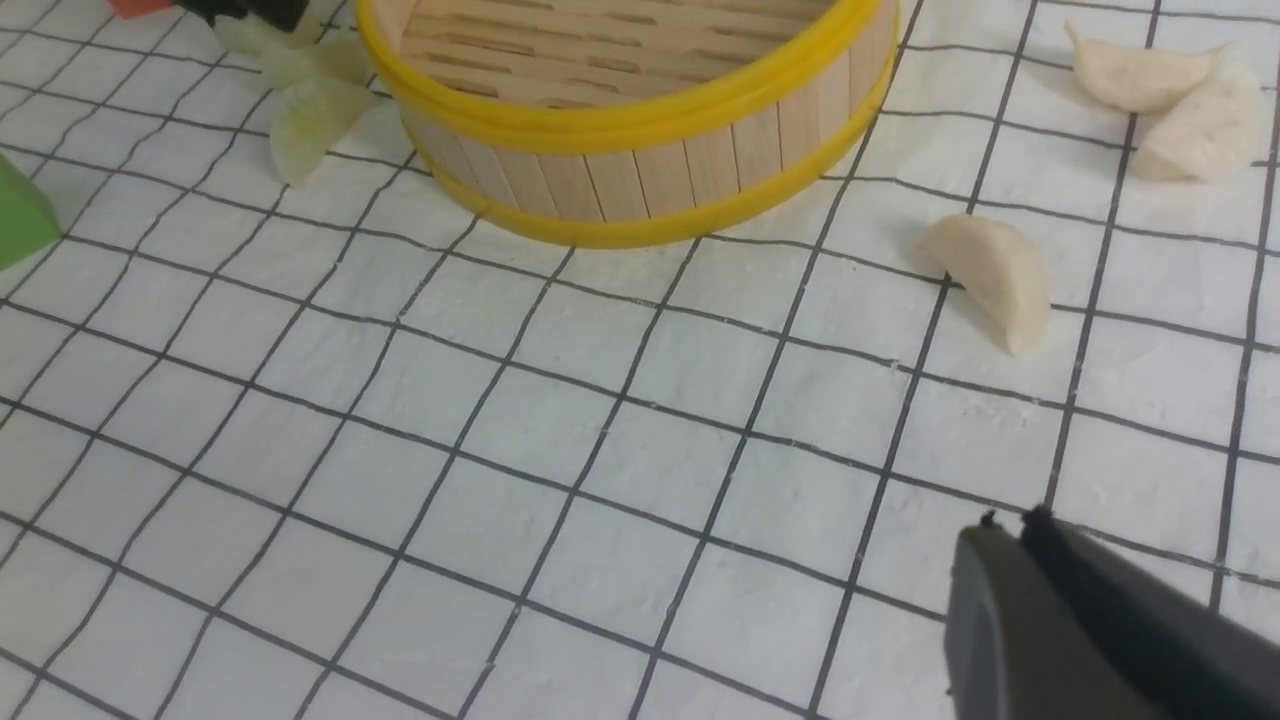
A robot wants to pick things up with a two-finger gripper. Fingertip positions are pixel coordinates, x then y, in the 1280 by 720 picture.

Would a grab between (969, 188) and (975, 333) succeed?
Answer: No

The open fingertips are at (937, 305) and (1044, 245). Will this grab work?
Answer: Yes

